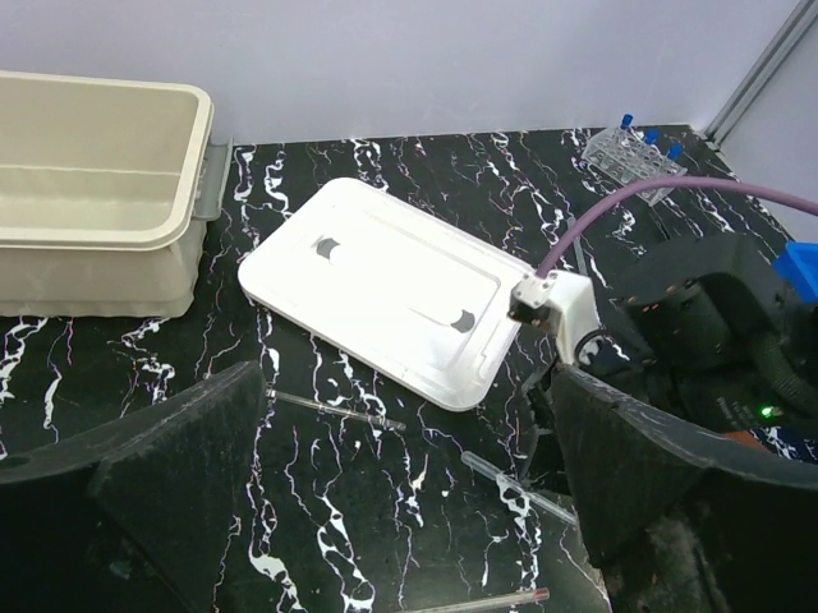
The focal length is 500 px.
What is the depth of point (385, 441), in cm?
46.6
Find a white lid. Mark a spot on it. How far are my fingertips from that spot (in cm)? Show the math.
Where the fingertips would meet: at (404, 376), depth ≈ 14.9 cm
White lid: at (399, 287), depth ≈ 56.6 cm
Ahead = object depth - fingertip depth = 56.6 - 14.9 = 41.7 cm
Right of the fingertips ≈ -1.1 cm
Down from the fingertips ≈ -4.6 cm
Distance = √(ahead² + right² + down²) = √(41.7² + (-1.1)² + (-4.6)²) = 42.0 cm
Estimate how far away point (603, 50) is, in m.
0.71
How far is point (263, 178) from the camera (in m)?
0.65
